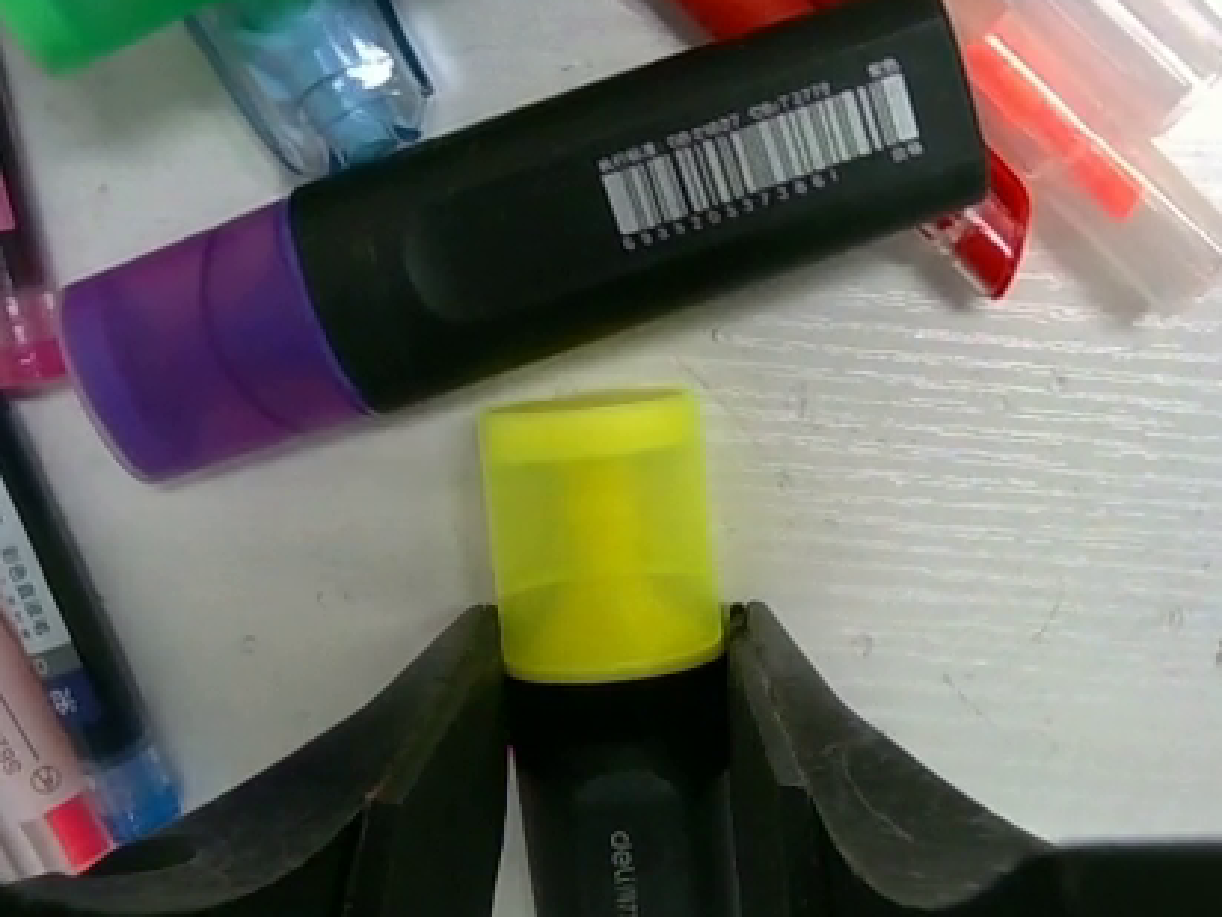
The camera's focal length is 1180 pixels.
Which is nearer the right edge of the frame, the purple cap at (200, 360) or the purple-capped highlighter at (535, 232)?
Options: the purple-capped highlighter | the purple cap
the purple-capped highlighter
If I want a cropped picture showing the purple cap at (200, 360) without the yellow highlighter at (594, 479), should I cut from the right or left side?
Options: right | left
right
